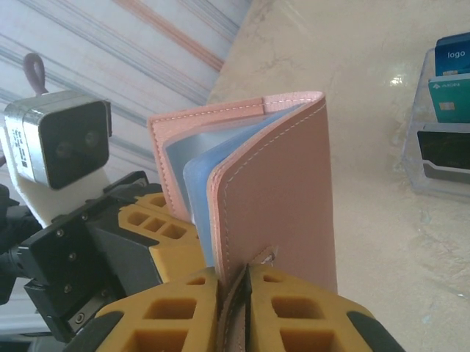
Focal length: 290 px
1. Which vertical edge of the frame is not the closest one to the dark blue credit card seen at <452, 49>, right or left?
left
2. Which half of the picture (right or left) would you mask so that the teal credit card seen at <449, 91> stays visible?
left
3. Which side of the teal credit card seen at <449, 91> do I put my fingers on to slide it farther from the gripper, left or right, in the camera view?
left
